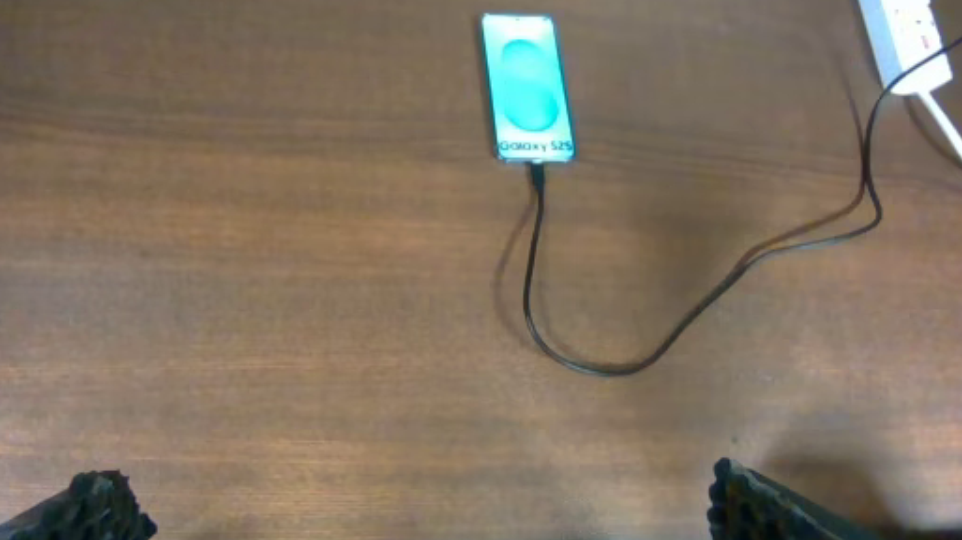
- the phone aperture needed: 68 mm
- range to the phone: 525 mm
